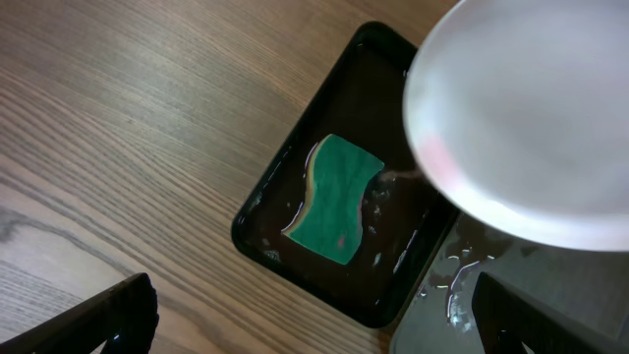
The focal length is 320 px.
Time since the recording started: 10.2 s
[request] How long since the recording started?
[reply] The recording started 10.2 s ago.
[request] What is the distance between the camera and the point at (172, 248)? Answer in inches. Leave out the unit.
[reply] 12.4
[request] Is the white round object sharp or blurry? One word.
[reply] Blurry
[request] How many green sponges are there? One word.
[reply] One
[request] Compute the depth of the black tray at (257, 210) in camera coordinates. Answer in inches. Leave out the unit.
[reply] 13.0
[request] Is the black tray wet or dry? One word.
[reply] Wet
